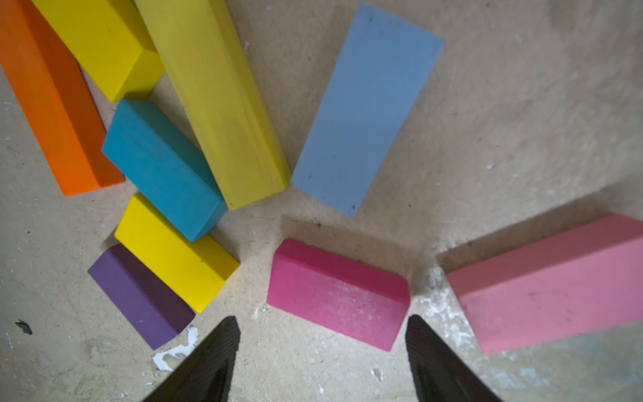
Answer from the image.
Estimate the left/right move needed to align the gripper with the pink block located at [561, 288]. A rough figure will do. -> Right 8 cm
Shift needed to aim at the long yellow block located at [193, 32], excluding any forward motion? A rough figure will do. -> Left 5 cm / up 10 cm
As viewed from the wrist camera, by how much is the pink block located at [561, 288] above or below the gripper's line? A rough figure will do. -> Up 3 cm
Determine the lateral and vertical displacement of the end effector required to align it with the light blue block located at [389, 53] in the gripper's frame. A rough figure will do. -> Right 2 cm / up 9 cm
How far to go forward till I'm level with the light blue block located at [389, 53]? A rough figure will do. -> Approx. 2 cm
